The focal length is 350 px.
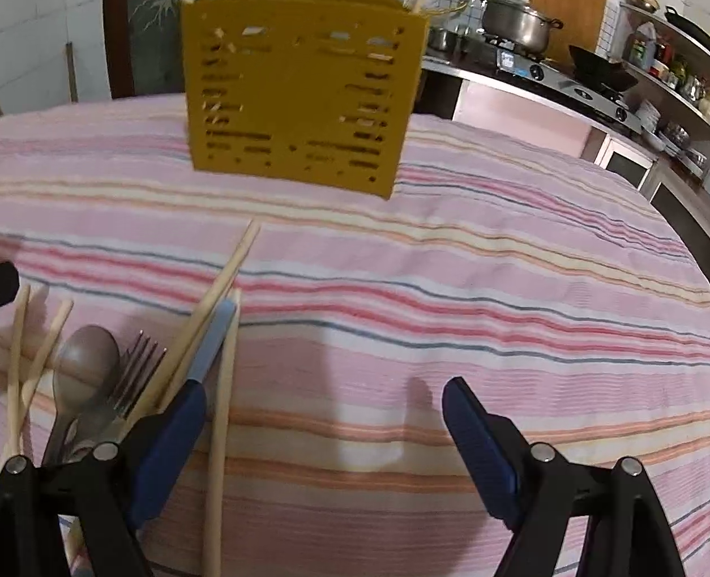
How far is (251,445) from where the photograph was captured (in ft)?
0.371

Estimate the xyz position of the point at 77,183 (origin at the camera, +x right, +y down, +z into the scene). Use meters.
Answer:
(-0.215, -0.083, 0.200)

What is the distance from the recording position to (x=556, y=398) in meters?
0.145

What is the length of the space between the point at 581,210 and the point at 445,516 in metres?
0.299

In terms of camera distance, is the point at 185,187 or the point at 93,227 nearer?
the point at 93,227

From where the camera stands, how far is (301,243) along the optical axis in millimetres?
189

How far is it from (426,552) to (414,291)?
4.78 inches

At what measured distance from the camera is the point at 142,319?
0.139 metres

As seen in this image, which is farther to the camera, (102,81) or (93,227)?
(102,81)

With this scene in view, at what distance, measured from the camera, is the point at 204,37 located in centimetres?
16.0

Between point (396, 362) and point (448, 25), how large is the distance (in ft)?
4.879

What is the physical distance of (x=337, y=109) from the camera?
199 mm

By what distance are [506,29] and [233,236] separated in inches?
46.27

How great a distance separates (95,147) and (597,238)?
1.525ft

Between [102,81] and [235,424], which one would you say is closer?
[235,424]

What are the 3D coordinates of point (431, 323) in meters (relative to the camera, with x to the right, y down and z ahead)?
(0.037, 0.016, 0.164)

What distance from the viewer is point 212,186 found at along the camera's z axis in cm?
22.0

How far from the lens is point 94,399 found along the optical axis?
10.7 cm

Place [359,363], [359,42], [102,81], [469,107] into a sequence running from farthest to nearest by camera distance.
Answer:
[102,81] > [469,107] > [359,42] > [359,363]

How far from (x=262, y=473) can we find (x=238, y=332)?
62 millimetres

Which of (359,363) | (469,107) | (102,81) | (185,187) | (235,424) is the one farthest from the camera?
(102,81)

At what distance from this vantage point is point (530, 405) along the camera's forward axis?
141mm

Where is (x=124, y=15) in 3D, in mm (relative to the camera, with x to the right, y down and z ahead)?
(-998, -1245, 941)
